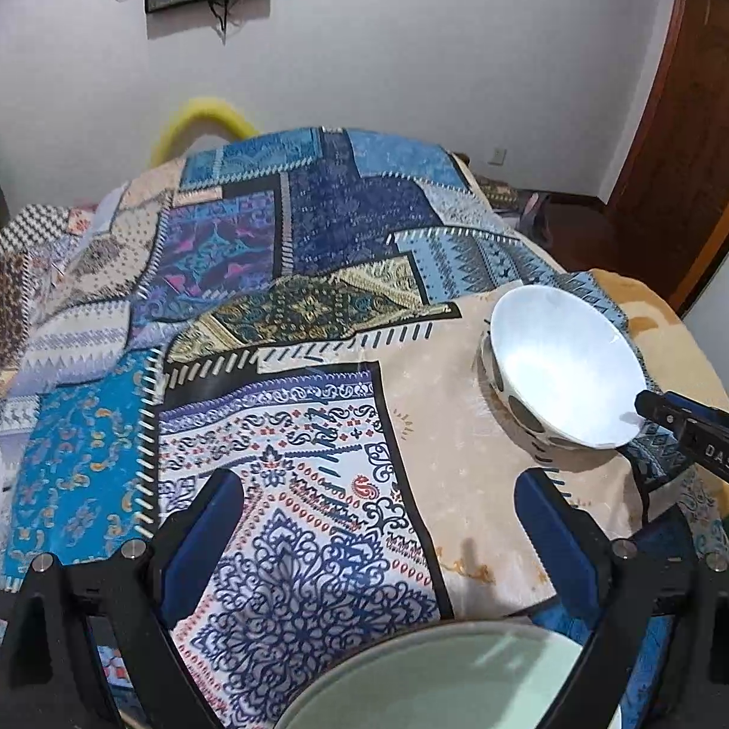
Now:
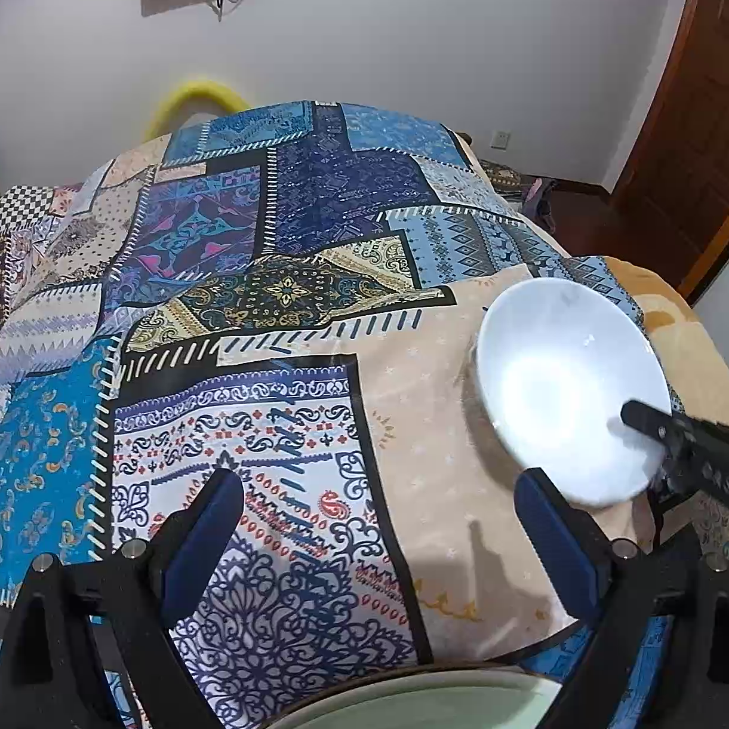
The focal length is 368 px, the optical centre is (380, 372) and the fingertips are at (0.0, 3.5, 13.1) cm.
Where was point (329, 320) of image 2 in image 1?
[353, 332]
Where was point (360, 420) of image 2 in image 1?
[384, 417]
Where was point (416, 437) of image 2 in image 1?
[432, 430]
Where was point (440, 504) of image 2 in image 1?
[455, 483]
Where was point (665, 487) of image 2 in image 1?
[649, 470]
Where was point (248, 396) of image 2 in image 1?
[288, 398]
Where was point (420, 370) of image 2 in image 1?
[433, 373]
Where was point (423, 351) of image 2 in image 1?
[435, 358]
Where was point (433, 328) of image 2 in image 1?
[442, 338]
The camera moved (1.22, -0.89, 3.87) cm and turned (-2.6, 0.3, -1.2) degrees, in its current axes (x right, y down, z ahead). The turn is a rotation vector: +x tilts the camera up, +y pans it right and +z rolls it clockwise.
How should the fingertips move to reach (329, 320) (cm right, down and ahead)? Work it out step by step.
Same point in image 1: (353, 332)
Lens distortion: small
With the camera's turn undone = (353, 332) rotated by (2.6, -0.3, 1.2) degrees = (352, 314)
Disparity in x = 352 − 329 = 23 px
Pixels from centre = 352 − 380 = -28 px
Depth = (focal length × move right − pixels from centre × move ahead) ÷ disparity = (368 × 1.22 − (-28) × 3.87) ÷ 23 = (448.96 − (-108.36)) ÷ 23 = 557.32 ÷ 23 = 24.2 cm
Right of the camera = (x − centre x) × depth ÷ focal length = (329 − 380) × 24.2 ÷ 368 = -3.4 cm
Down from the camera = (y − centre y) × depth ÷ focal length = (320 − 372) × 24.2 ÷ 368 = -3.4 cm
From the fingertips = (right, down, depth) − fingertips = (-3.4, -3.4, 24.2) − (0.0, 3.5, 13.1) = (-3.4, -6.9, 11.1) cm
If I closed now, would that point be between the fingertips? no
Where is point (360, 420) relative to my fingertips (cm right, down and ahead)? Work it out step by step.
Same point in image 1: (384, 417)
Lens distortion: small
With the camera's turn undone = (384, 417) rotated by (2.6, -0.3, 1.2) degrees = (381, 400)
Disparity in x = 381 − 360 = 21 px
Pixels from centre = 381 − 380 = 1 px
Depth = (focal length × move right − pixels from centre × move ahead) ÷ disparity = (368 × 1.22 − 1 × 3.87) ÷ 21 = (448.96 − 3.87) ÷ 21 = 445.09 ÷ 21 = 21.2 cm
Right of the camera = (x − centre x) × depth ÷ focal length = (360 − 380) × 21.2 ÷ 368 = -1.2 cm
Down from the camera = (y − centre y) × depth ÷ focal length = (420 − 372) × 21.2 ÷ 368 = 2.8 cm
From the fingertips = (right, down, depth) − fingertips = (-1.2, 2.8, 21.2) − (0.0, 3.5, 13.1) = (-1.2, -0.7, 8.1) cm
If I closed now, would that point be between the fingertips? no
